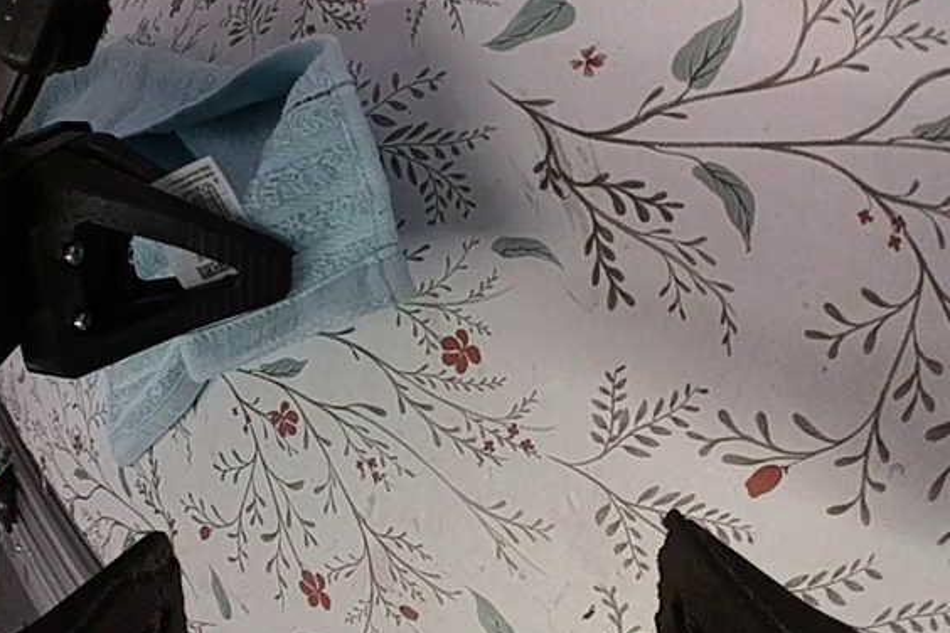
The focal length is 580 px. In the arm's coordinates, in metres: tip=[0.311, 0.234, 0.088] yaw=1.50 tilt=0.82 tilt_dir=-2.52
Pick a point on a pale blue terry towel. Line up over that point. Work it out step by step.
Pale blue terry towel: at (282, 123)
Spot straight below the gripper: (573, 481)
Offset right in the image ≈ -0.061 m
Offset up in the image ≈ 0.107 m
Image right, in the arm's axes = (cos(yaw), sin(yaw)) = (cos(1.50), sin(1.50)) = (0.071, 0.997)
Image up, in the arm's axes = (-sin(yaw), cos(yaw)) = (-0.997, 0.071)
Move = offset right × image right + offset up × image up = -0.061 × (0.071, 0.997) + 0.107 × (-0.997, 0.071) = (-0.111, -0.053) m
Target = tip + move = (0.311, 0.234) + (-0.111, -0.053) = (0.200, 0.181) m
Length of the move = √((-0.111)² + (-0.053)²) = 0.123 m
Already lined up (within 0.02 m)? 0.123 ≥ 0.02, so no
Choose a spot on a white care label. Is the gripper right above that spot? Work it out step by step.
White care label: at (199, 182)
Spot straight below the gripper: (573, 481)
Offset right in the image ≈ -0.075 m
Offset up in the image ≈ 0.088 m
Image right, in the arm's axes = (cos(yaw), sin(yaw)) = (cos(1.50), sin(1.50)) = (0.071, 0.997)
Image up, in the arm's axes = (-sin(yaw), cos(yaw)) = (-0.997, 0.071)
Move = offset right × image right + offset up × image up = -0.075 × (0.071, 0.997) + 0.088 × (-0.997, 0.071) = (-0.093, -0.069) m
Target = tip + move = (0.311, 0.234) + (-0.093, -0.069) = (0.218, 0.165) m
Length of the move = √((-0.093)² + (-0.069)²) = 0.116 m
Lined up (within 0.02 m)? 0.116 ≥ 0.02, so no
